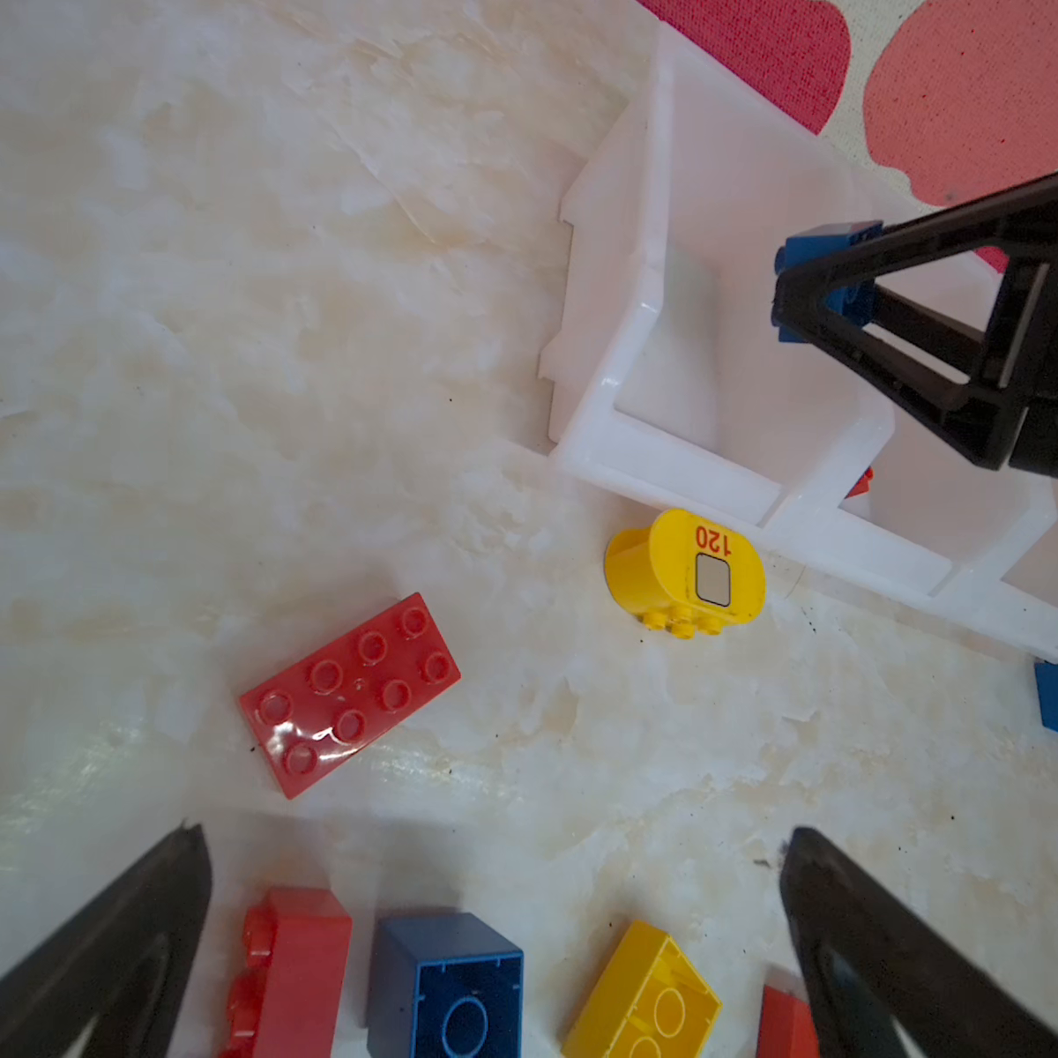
Query: The rounded yellow lego at pixel (685, 570) — how wide is it in reality?
Result: I'd put it at 6.2 centimeters.
Query: What's the as-the-crow-flies distance from the blue cube brick at pixel (797, 251) to the rounded yellow lego at pixel (685, 570)?
Result: It's about 11.4 centimeters.
Query: Which one is more distant from the lens: the rounded yellow lego at pixel (685, 570) or the blue cube brick at pixel (797, 251)?
Result: Farther: the rounded yellow lego
